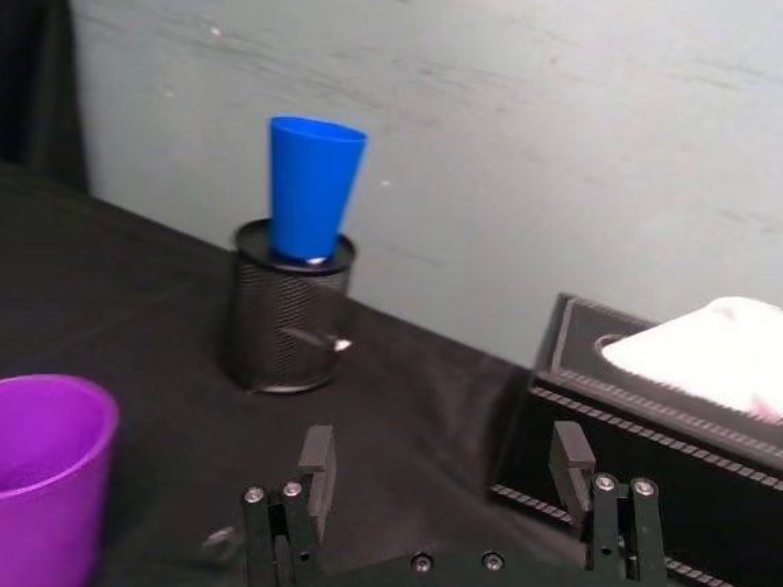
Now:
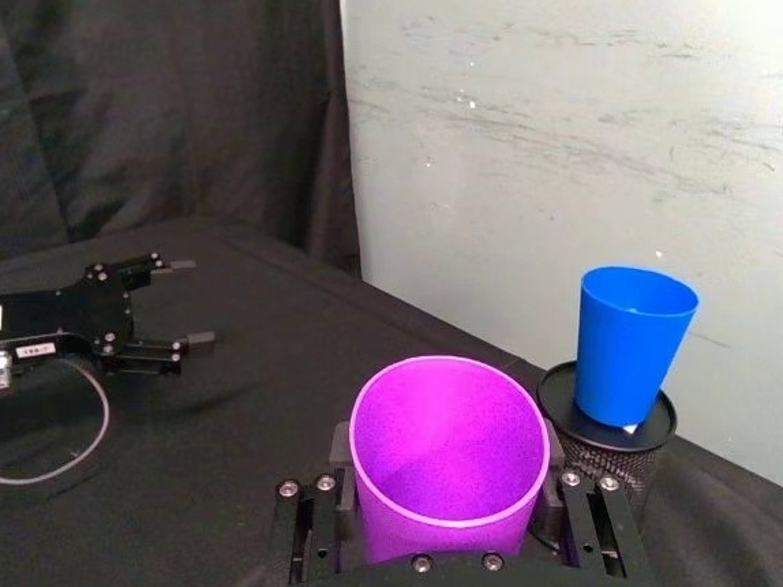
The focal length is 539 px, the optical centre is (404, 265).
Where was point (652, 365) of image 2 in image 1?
[331, 193]
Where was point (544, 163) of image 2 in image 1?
[285, 95]
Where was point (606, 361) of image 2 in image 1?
[293, 190]
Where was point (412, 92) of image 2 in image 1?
[150, 12]
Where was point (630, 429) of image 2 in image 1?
[315, 261]
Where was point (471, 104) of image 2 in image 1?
[214, 31]
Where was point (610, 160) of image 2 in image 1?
[344, 94]
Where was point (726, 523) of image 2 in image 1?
[409, 364]
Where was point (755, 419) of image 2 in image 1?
[458, 327]
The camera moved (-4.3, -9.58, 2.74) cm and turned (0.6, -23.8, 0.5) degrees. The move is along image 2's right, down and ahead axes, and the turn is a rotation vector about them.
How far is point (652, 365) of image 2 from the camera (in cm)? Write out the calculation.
Same point in image 1: (331, 193)
Lens distortion: small
Without the rotation = (331, 193) rotated by (-0.6, 23.8, -0.5) degrees = (559, 196)
Disparity in y = 196 − 365 = -169 px
Pixels from centre = 196 − 265 = -69 px
Depth = (focal length × move down − pixels from centre × move ahead) ÷ disparity = (539 × (-9.58) − (-69) × 2.74) ÷ (-169) = (-5163.62 − (-189.06)) ÷ (-169) = -4974.56 ÷ (-169) = 29.4 cm
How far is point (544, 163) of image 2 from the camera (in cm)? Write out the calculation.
Same point in image 1: (285, 95)
Lens distortion: small
Without the rotation = (285, 95) rotated by (-0.6, 23.8, -0.5) degrees = (511, 102)
Disparity in y = 102 − 163 = -61 px
Pixels from centre = 102 − 265 = -163 px
Depth = (focal length × move down − pixels from centre × move ahead) ÷ disparity = (539 × (-9.58) − (-163) × 2.74) ÷ (-61) = (-5163.62 − (-446.62)) ÷ (-61) = -4717 ÷ (-61) = 77.3 cm
